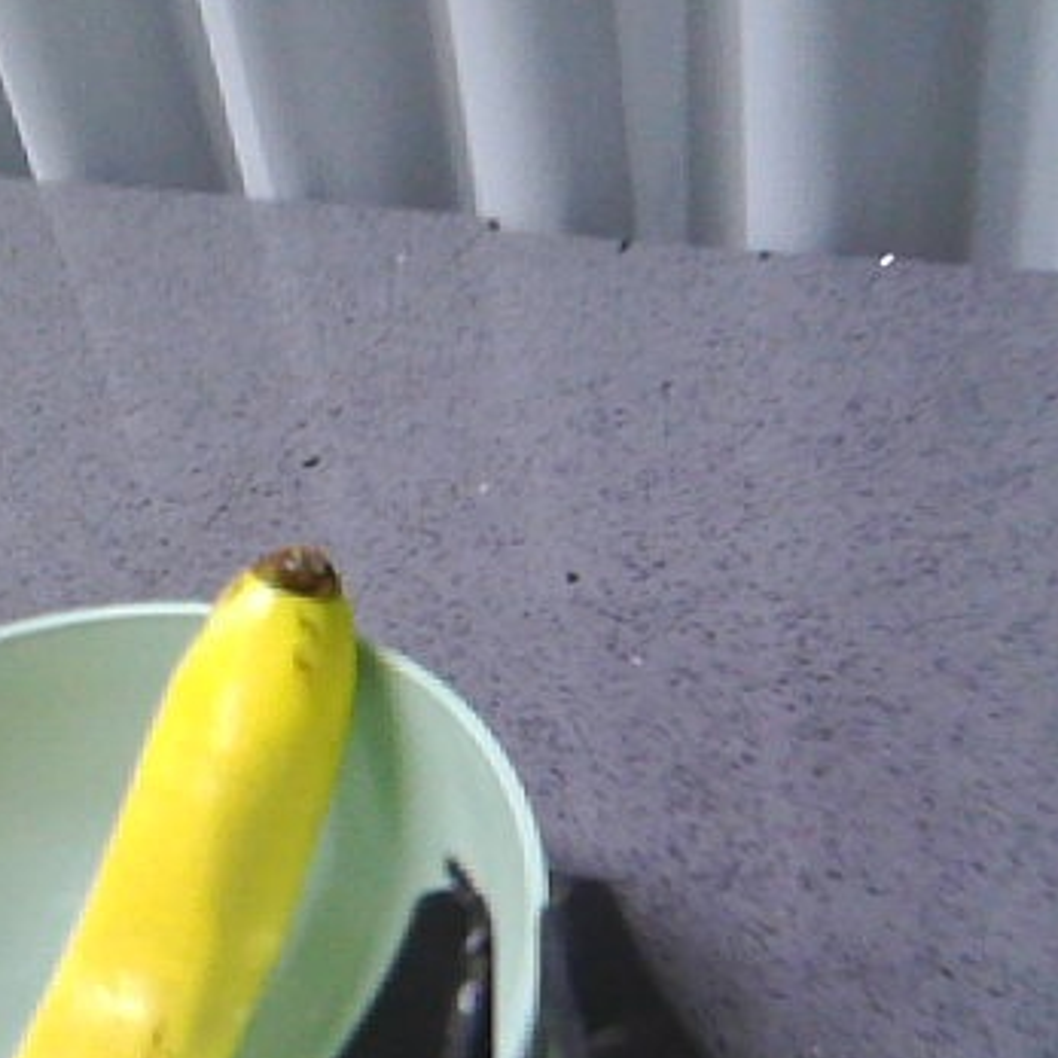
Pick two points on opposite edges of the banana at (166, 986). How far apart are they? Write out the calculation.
Actual span ≈ 3.9 cm
Opposite edges: (69, 940), (245, 1025)
Span in the image = √((245 - 69)² + (1025 - 940)²) = 195 px
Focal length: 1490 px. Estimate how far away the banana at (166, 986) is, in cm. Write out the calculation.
Depth = focal length × actual span / span in the image = 1490 × 3.9 / 195 = 29.8 cm
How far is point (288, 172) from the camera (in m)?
0.739
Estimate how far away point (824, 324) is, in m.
0.585
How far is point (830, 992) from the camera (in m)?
0.347
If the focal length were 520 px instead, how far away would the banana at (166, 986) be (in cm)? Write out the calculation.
Depth = focal length × actual span / span in the image = 520 × 3.9 / 195 = 10.4 cm
